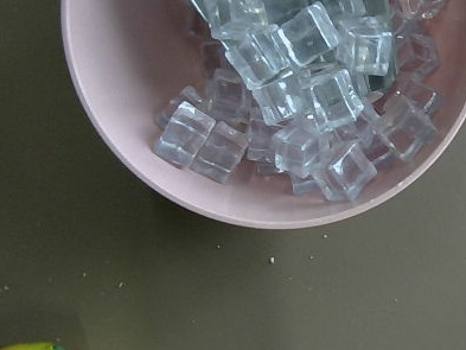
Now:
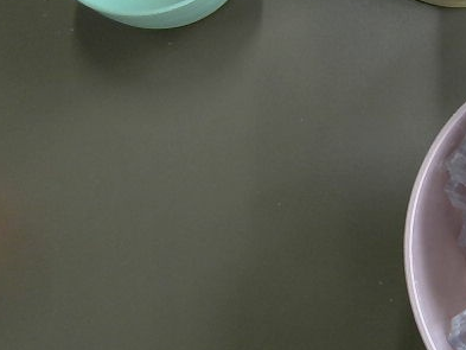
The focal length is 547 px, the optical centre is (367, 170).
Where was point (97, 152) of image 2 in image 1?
out of view
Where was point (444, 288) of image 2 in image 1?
[162, 77]
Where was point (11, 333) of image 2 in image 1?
out of view
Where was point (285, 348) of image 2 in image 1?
[41, 150]
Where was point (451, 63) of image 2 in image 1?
out of view
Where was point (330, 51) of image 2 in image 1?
out of view
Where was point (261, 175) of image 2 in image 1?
out of view
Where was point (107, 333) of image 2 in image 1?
out of view
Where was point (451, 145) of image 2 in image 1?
out of view
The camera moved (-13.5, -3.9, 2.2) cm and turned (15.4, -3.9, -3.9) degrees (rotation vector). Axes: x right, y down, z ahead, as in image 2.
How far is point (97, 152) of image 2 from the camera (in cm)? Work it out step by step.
Same point in image 1: out of view, so can't triangulate
Depth by eye: about 36.4 cm
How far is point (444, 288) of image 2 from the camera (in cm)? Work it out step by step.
Same point in image 1: (162, 77)
Lens distortion: small
Without the rotation = (162, 77) rotated by (-15.4, 3.9, 3.9) degrees = (207, 213)
Disparity in x = 207 - 444 = -237 px
Pixels from centre = 207 - 367 = -160 px
Depth = (focal length * move right - pixels from centre * move ahead) / disparity = (547 * (-13.5) - (-160) * 2.2) / (-237) = (-7384.5 - (-352)) / (-237) = -7032.5 / (-237) = 29.7 cm
